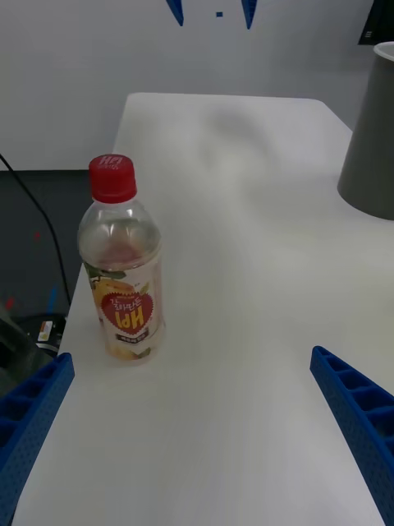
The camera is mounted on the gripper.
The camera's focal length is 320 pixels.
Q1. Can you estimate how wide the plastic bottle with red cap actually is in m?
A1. 0.059 metres

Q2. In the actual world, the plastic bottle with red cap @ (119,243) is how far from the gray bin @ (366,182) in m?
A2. 0.484 metres

